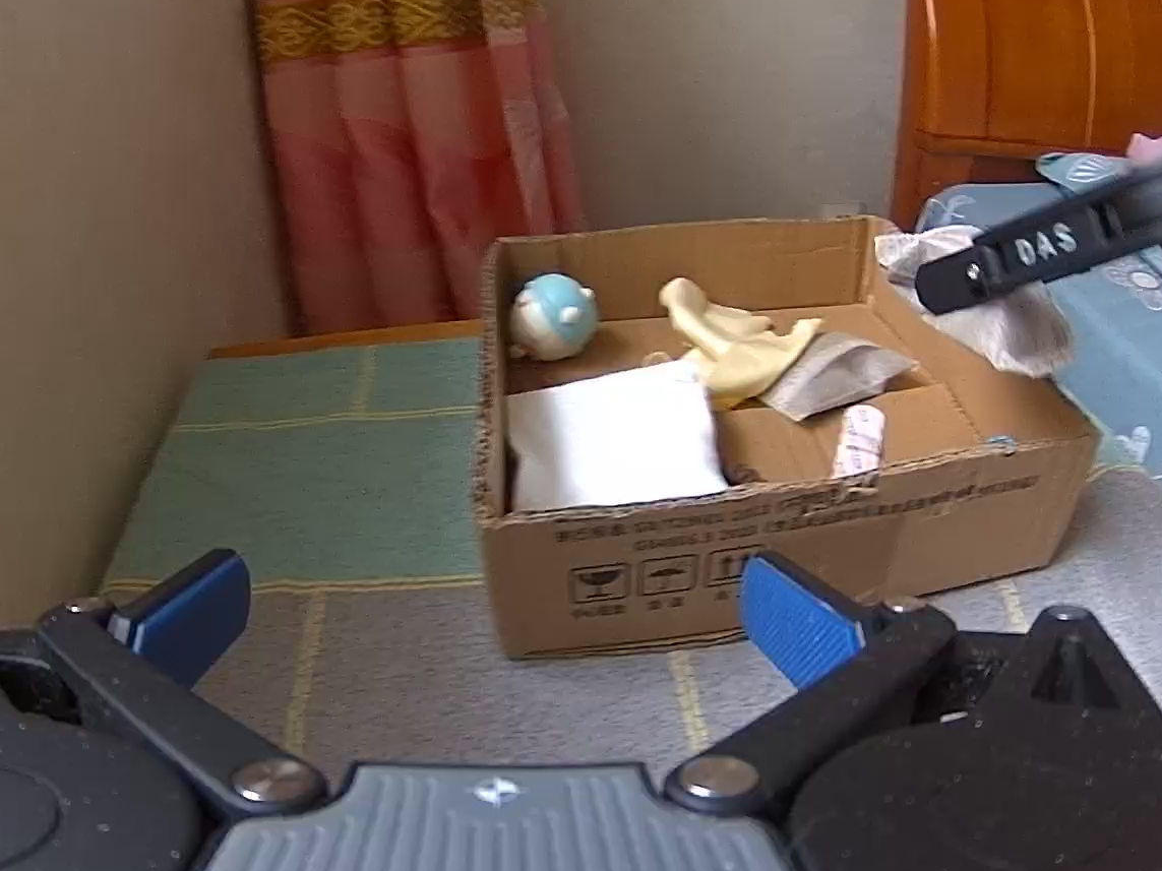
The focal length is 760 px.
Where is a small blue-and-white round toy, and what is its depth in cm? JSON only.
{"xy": [552, 316], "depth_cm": 41.1}
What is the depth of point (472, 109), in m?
0.756
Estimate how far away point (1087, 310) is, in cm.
69.0
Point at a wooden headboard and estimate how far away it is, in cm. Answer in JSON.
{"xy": [1065, 18], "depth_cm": 89.0}
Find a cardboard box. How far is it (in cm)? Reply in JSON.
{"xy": [987, 454], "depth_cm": 23.2}
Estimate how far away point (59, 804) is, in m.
0.052
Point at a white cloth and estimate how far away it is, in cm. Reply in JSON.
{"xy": [614, 440], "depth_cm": 34.1}
